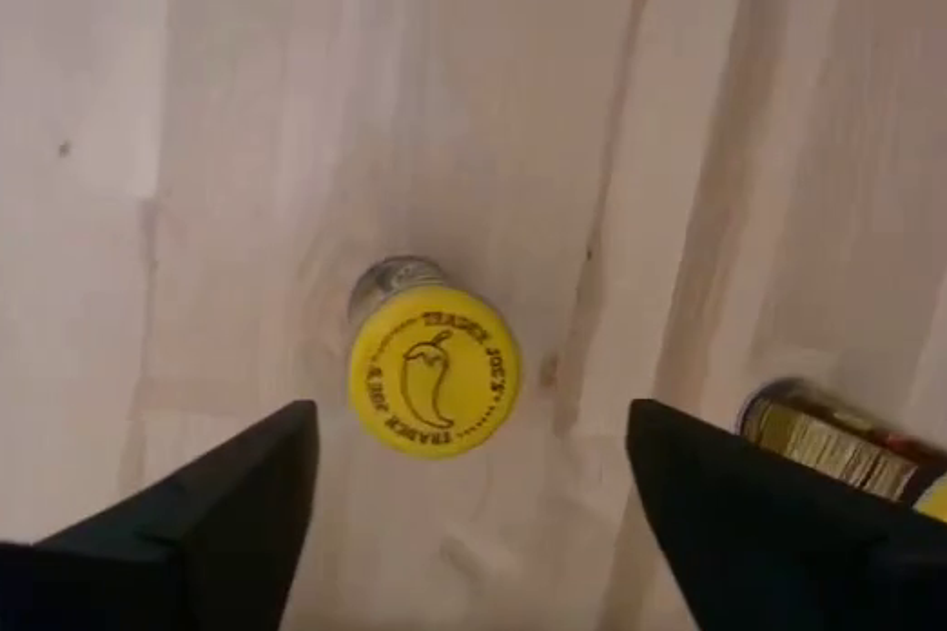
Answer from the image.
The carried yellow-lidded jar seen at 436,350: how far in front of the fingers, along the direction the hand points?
Roughly 48 mm.
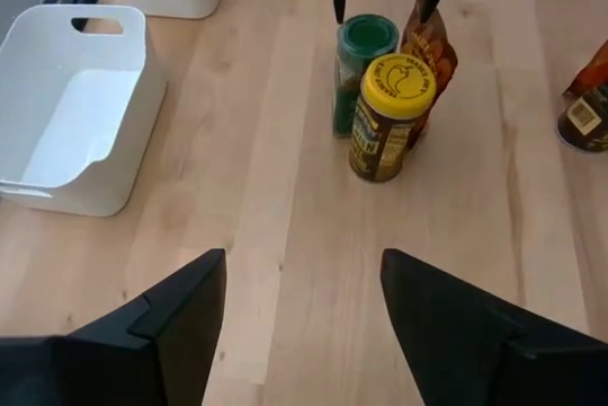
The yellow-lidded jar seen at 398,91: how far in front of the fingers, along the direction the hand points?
Roughly 158 mm.
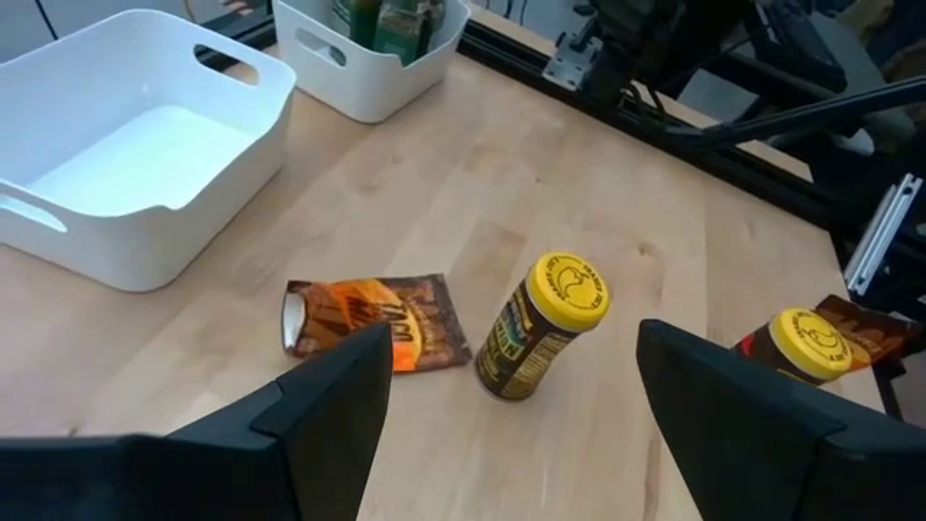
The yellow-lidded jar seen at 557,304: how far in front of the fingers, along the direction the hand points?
Roughly 133 mm.
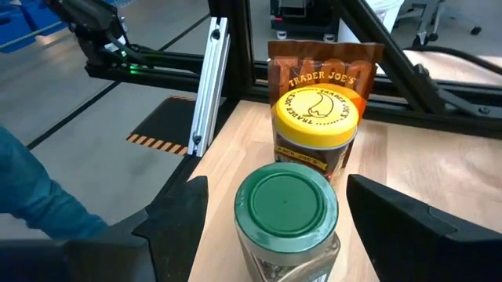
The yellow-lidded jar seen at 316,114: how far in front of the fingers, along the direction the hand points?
Roughly 45 mm.
